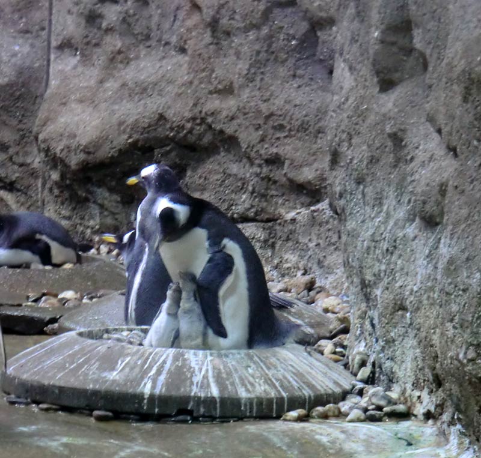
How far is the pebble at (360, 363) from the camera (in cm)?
755.5
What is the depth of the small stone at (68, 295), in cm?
1260.2
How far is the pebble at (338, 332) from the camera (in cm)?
914.8
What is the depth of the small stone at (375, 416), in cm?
642.2
